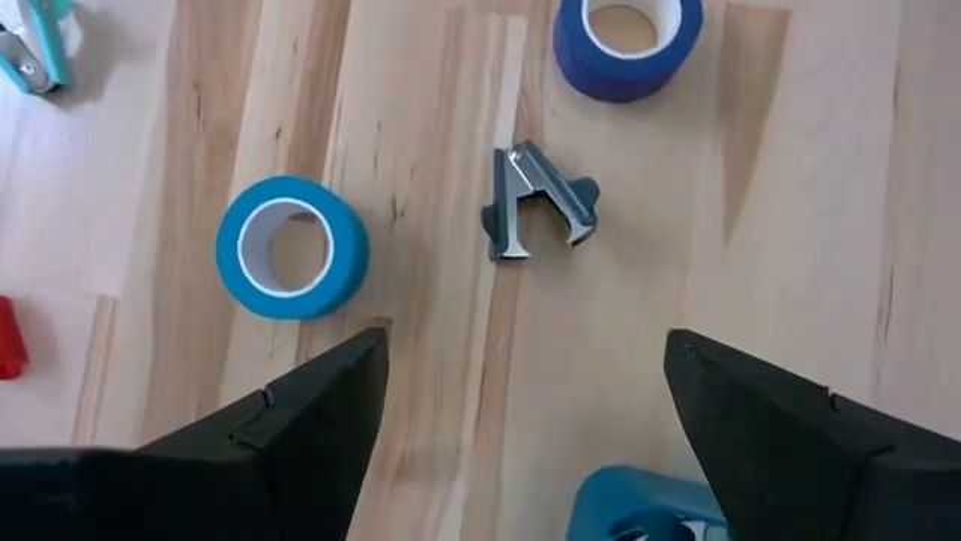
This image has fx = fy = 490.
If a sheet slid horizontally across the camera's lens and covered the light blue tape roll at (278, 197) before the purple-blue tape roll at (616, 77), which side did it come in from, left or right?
Left.

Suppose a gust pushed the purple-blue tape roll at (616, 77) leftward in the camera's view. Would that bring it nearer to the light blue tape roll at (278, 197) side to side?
Yes.

